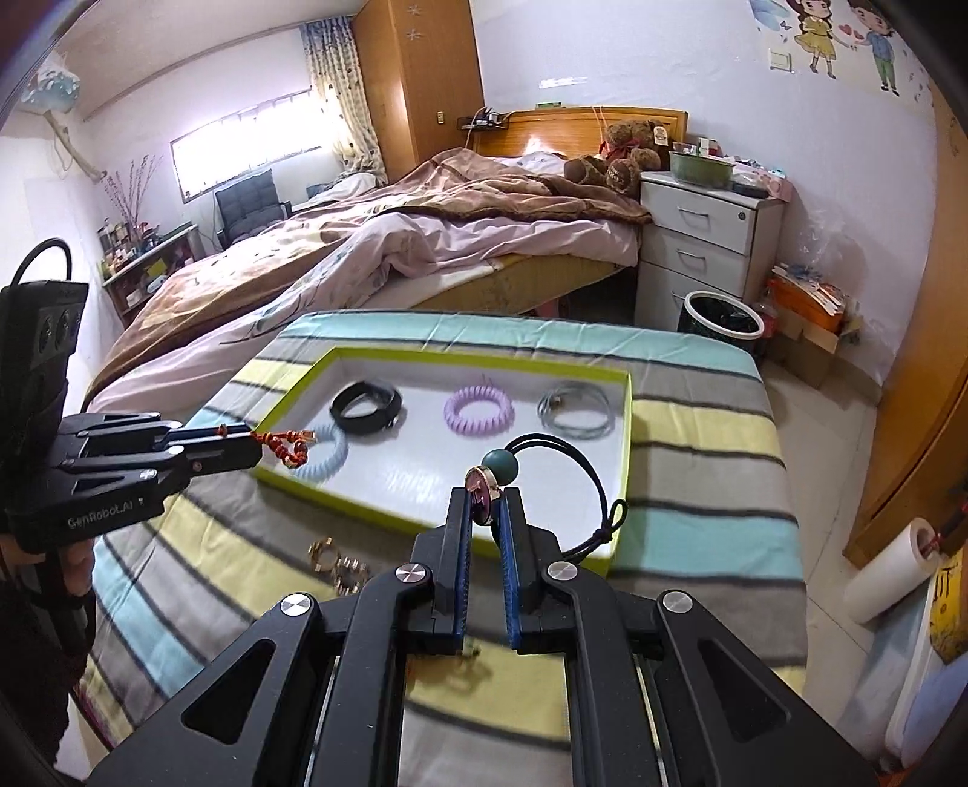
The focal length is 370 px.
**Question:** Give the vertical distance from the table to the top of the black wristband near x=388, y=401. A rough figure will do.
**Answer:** 0.02 metres

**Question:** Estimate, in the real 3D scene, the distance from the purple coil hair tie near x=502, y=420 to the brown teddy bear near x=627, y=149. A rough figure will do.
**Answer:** 1.33 metres

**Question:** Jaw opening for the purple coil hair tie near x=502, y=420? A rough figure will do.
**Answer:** 0.06 metres

